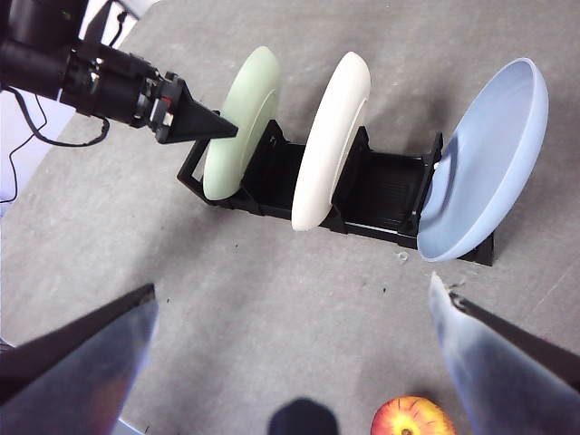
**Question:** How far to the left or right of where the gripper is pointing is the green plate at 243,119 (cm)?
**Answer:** 5.8 cm left

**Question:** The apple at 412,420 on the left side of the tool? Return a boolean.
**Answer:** false

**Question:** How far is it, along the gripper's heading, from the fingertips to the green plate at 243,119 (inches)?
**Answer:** about 13.2 in

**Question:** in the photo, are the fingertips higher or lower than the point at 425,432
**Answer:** higher

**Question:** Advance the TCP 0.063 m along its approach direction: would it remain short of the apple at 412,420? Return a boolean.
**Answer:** true

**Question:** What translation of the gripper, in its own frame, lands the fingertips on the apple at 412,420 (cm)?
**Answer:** 9.7 cm right, 21.0 cm down, 14.2 cm forward

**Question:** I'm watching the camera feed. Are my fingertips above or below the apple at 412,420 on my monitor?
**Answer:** above

